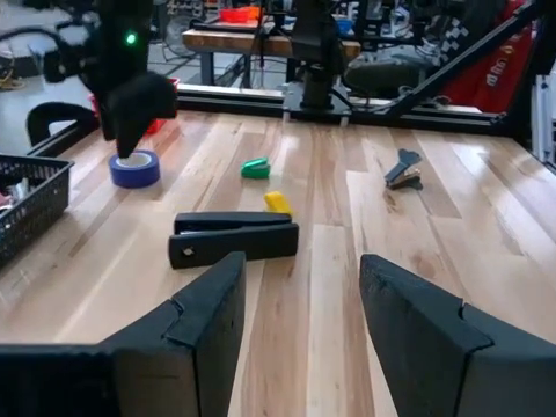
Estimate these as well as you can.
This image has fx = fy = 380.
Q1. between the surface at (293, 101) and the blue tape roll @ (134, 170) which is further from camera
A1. surface at (293, 101)

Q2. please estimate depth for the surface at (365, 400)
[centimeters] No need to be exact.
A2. 25

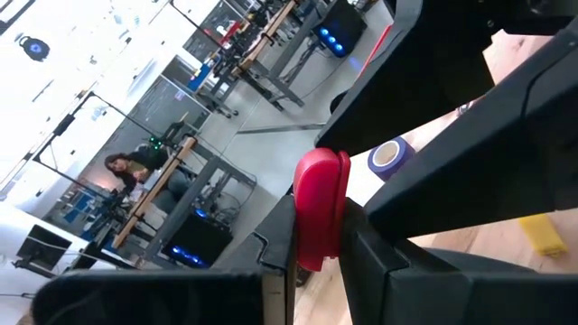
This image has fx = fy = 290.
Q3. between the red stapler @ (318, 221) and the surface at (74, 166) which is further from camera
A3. surface at (74, 166)

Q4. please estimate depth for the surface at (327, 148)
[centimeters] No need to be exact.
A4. 10

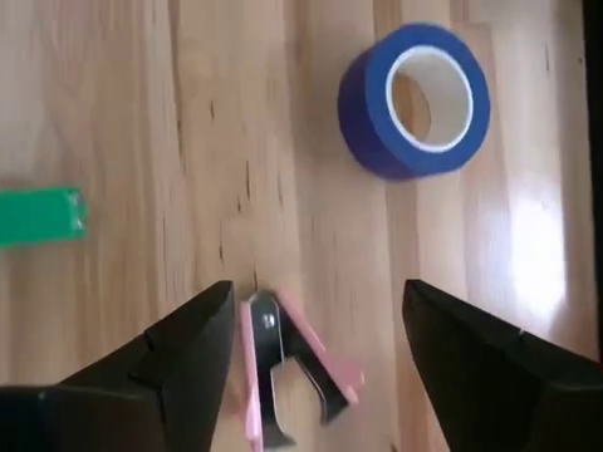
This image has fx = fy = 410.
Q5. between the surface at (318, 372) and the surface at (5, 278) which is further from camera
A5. surface at (318, 372)

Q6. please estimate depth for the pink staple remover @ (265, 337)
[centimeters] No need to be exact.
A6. 15

